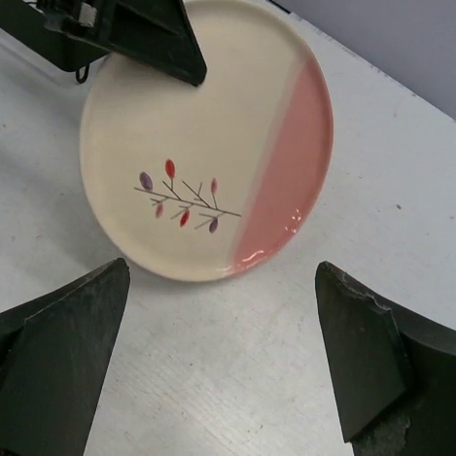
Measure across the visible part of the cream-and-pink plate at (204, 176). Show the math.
Physical size: about 20.4 cm
Edges: (100, 222), (317, 63)
Size in the image = sqrt((317 - 100)^2 + (222 - 63)^2) = 269 px
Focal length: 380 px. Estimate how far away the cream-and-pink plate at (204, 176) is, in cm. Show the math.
Distance from the camera = focal length * physical size / size in the image = 380 * 20.4 / 269 = 28.8 cm
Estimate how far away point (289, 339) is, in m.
0.33
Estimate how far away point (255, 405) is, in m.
0.29
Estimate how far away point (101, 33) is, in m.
0.20
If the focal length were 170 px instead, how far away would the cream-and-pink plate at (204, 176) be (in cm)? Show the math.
Distance from the camera = focal length * physical size / size in the image = 170 * 20.4 / 269 = 12.9 cm
